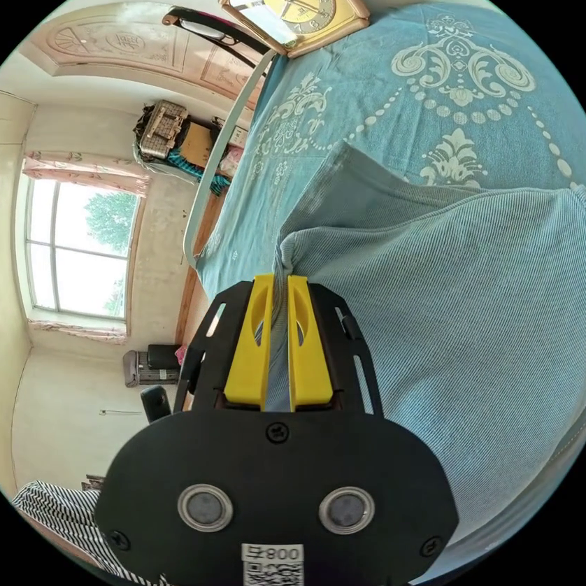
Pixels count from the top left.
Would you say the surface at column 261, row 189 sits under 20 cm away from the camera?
nope
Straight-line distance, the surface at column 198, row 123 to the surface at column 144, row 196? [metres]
1.275
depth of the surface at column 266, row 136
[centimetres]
47.3
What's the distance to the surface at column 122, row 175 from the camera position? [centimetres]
168.5
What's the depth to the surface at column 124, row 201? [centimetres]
199.0
